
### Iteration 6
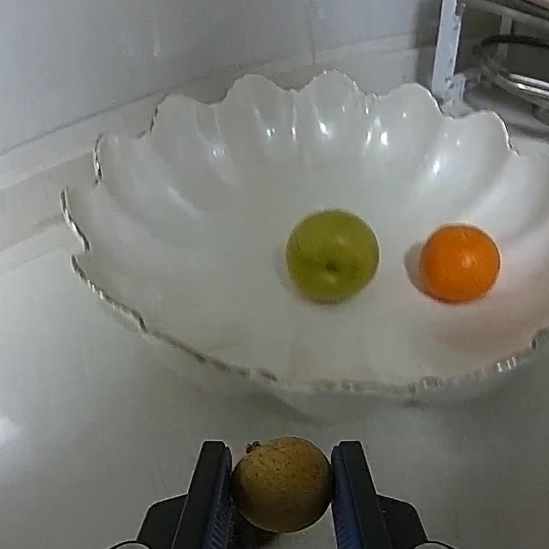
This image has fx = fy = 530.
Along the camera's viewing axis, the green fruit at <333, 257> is 26 centimetres out.
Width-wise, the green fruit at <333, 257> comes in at 5 centimetres.

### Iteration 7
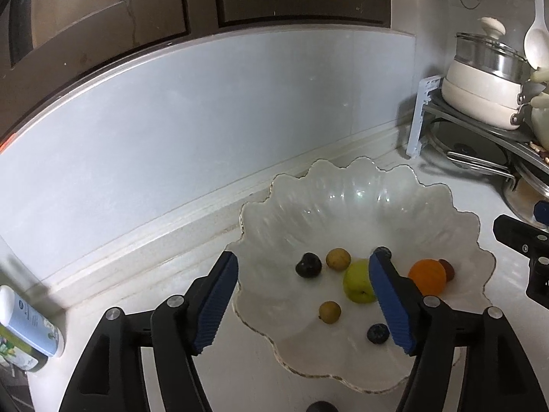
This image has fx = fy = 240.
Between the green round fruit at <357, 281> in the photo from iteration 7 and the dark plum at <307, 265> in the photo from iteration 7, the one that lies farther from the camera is the dark plum.
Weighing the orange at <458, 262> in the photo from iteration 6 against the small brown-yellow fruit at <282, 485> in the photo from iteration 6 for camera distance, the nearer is the small brown-yellow fruit.
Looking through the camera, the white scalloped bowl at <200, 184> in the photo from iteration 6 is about 34 centimetres away.
